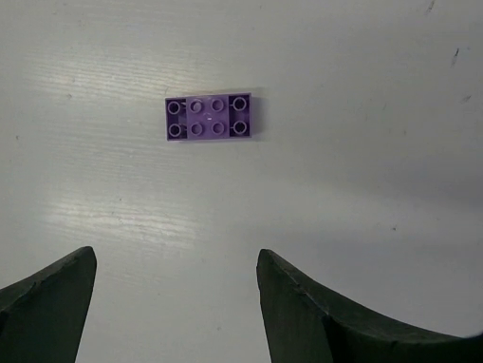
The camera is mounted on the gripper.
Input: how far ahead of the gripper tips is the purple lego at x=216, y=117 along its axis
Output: around 146 millimeters
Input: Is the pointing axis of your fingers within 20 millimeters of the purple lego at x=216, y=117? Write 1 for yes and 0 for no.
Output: 0
